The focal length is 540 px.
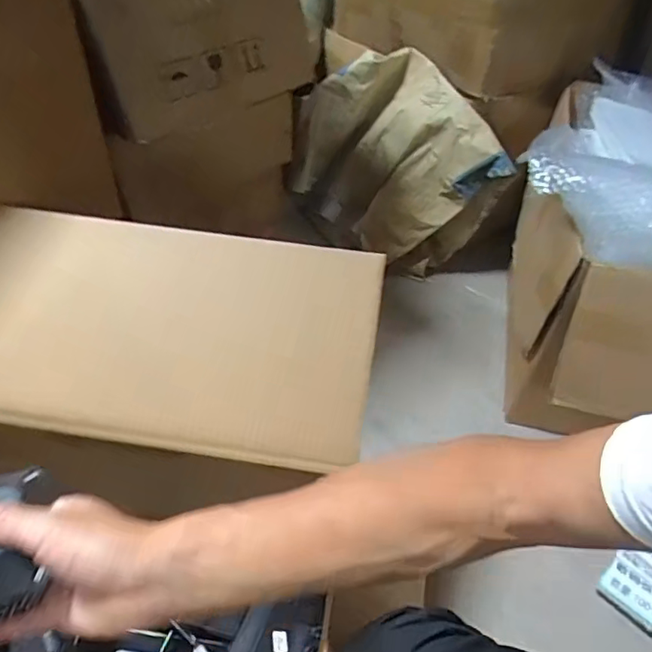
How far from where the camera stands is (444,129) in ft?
3.44

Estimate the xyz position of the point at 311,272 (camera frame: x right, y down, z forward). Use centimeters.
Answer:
(-1.5, -5.4, 54.4)

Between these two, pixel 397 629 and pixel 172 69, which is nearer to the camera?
pixel 397 629

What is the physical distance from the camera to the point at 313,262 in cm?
54.4

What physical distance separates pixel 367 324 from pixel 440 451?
0.17 m

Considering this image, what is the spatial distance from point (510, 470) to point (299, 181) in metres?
1.00

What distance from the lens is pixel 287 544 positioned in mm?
348

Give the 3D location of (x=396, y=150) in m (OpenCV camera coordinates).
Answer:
(0.145, -0.360, 1.112)

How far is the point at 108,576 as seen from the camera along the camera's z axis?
33.1 cm

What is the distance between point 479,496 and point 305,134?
997mm

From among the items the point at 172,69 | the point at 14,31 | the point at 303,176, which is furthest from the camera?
the point at 303,176

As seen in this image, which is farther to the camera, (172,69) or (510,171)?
(510,171)

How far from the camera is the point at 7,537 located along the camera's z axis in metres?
0.34

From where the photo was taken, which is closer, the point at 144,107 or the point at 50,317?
the point at 50,317

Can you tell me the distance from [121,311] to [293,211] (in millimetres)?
862

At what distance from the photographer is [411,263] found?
1217mm

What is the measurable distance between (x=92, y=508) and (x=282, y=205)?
104.2cm

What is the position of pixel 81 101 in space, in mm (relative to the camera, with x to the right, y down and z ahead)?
(-309, -285, 684)

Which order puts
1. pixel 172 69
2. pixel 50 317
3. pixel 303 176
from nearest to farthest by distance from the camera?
pixel 50 317 < pixel 172 69 < pixel 303 176

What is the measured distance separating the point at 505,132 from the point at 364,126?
0.29 meters

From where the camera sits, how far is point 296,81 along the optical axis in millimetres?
834

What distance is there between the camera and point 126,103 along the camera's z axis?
71.8 cm

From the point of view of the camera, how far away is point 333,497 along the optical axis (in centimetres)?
36.6
